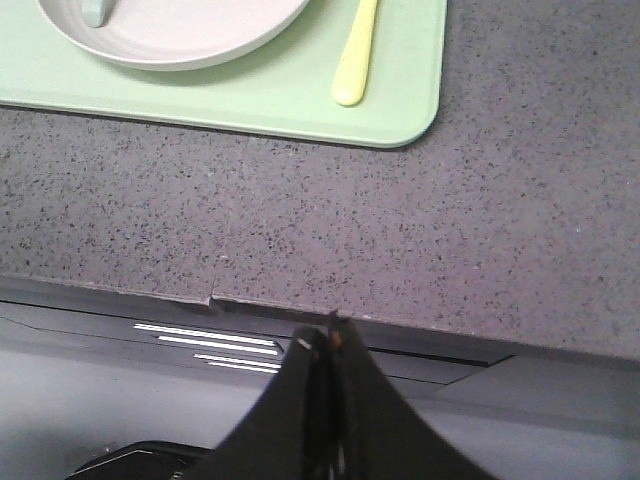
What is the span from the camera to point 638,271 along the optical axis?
0.293 meters

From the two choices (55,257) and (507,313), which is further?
(55,257)

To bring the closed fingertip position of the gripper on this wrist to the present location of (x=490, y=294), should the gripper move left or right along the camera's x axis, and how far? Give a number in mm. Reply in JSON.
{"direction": "right", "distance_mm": 99}

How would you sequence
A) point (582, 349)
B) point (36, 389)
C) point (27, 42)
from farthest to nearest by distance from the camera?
point (36, 389), point (27, 42), point (582, 349)

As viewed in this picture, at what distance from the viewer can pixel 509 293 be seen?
0.292m

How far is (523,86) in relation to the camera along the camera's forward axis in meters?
0.347

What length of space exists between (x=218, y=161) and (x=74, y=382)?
904mm

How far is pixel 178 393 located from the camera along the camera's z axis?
1.024 meters

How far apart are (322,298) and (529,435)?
0.880 meters

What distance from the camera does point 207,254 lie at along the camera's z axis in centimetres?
31.0

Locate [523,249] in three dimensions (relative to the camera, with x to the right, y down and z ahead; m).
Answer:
(0.126, 0.013, 0.301)

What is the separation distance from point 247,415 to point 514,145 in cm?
30.1

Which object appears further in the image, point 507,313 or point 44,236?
point 44,236

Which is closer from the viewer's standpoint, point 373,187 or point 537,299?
point 537,299

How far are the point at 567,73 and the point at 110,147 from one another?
323mm

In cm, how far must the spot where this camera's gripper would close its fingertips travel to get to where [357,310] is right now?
17.8

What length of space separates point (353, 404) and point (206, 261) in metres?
0.242

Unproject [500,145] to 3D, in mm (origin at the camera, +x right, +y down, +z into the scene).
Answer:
(122, -55, 330)

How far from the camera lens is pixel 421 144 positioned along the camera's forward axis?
1.092 feet

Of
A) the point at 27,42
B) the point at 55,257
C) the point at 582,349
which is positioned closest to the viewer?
the point at 582,349

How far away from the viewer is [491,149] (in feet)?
1.078

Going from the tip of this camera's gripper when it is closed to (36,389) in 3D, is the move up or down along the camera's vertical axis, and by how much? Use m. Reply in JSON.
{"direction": "down", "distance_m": 0.303}

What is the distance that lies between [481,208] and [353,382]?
0.822ft

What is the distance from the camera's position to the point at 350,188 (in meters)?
0.323

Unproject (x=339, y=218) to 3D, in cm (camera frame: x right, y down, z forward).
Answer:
(1.4, -0.6, 31.5)

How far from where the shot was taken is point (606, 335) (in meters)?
0.280

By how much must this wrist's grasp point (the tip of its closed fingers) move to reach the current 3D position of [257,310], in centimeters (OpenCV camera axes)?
(-4.1, 2.0, 19.5)
